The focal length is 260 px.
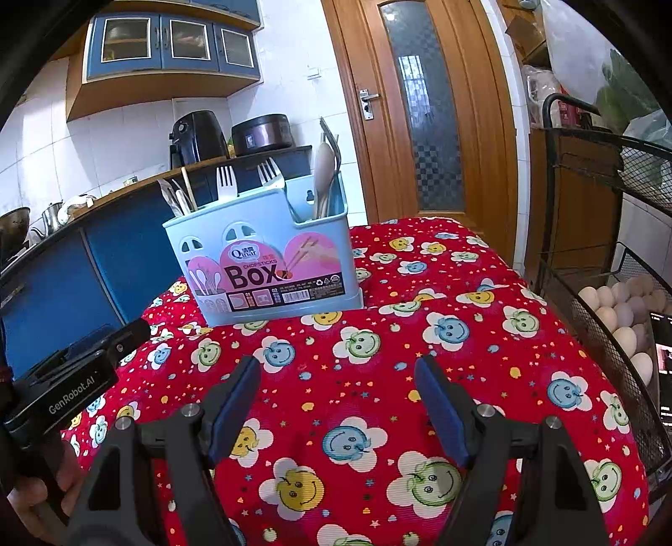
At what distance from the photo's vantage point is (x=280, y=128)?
1.090m

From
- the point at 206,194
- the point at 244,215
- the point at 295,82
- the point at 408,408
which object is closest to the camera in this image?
the point at 408,408

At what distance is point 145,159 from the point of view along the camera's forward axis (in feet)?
2.832

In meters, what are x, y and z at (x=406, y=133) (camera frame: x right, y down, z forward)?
(0.356, -0.812, 1.111)

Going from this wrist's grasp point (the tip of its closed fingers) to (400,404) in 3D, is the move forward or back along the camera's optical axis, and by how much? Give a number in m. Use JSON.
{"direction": "forward", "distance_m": 0.024}

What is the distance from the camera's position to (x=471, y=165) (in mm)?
1074

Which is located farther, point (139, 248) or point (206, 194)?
point (206, 194)

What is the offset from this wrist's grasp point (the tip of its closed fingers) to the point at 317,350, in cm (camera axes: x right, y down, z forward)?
(-1.8, 1.3, 8.4)

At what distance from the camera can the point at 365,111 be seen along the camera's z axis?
3.620 ft

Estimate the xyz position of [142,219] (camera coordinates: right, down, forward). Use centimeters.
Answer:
(-53.0, -19.9, 53.5)

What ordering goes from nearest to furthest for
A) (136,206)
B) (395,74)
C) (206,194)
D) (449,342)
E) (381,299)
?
1. (449,342)
2. (381,299)
3. (136,206)
4. (206,194)
5. (395,74)

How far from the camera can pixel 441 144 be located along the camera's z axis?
1081 millimetres

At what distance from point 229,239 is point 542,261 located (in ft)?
1.439

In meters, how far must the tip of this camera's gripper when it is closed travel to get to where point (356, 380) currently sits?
0.059

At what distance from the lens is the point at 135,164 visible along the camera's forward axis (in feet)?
2.684

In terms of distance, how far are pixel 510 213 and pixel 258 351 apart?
1414 mm

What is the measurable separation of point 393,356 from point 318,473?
104 millimetres

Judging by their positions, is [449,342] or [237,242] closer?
[449,342]

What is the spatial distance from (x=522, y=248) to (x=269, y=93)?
173.1 centimetres

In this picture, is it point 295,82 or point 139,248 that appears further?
point 295,82

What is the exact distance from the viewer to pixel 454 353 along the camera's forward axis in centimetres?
17.7

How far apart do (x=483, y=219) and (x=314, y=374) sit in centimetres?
136.4

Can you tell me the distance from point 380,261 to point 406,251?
46 millimetres

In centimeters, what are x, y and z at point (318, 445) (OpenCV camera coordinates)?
(-1.1, 9.5, 13.9)

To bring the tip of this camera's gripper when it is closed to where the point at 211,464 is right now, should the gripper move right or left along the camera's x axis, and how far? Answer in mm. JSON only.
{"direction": "left", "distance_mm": 38}

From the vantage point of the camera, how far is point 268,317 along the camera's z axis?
0.859ft

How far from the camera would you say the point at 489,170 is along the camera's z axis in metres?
1.040
